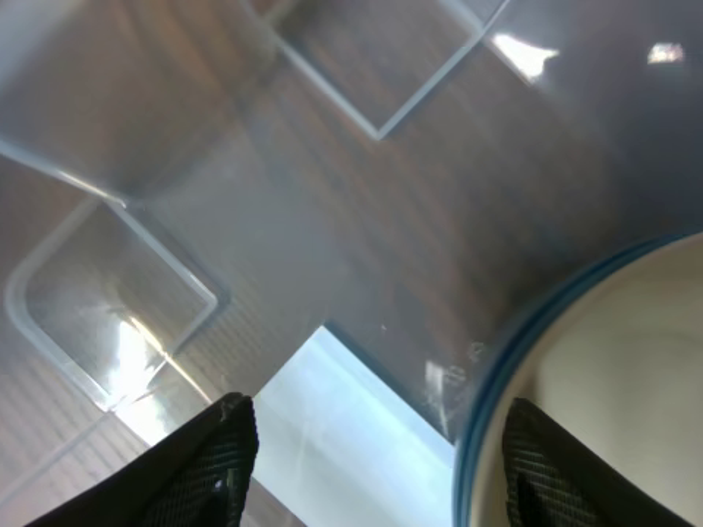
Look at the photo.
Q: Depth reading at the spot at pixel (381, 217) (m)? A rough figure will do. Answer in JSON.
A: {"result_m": 0.21}
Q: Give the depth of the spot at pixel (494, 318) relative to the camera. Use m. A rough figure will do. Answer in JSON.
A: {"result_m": 0.21}
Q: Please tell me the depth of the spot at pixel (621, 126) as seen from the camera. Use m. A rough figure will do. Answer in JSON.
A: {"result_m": 0.21}
